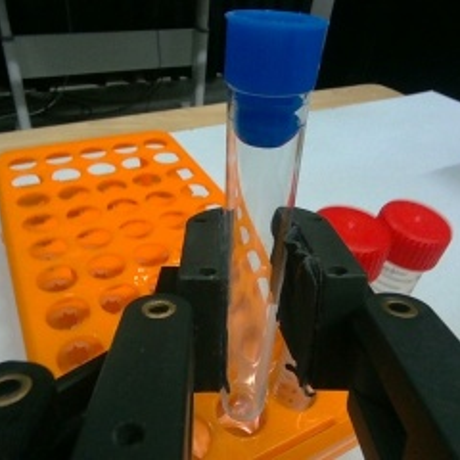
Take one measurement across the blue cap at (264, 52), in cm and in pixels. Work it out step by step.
Physical size: about 1.3 cm
Opposite edges: (227, 51), (321, 54)
Apparent size = sqrt((321 - 227)^2 + (54 - 51)^2) = 94 px
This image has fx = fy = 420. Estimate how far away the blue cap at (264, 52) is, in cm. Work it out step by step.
Distance from the camera = focal length * physical size / apparent size = 420 * 1.3 / 94 = 5.8 cm
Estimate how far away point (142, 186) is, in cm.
25.5
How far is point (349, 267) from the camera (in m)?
0.07
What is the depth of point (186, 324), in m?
0.07
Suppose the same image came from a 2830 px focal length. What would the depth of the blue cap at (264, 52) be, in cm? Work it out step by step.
Distance from the camera = focal length * physical size / apparent size = 2830 * 1.3 / 94 = 39.1 cm
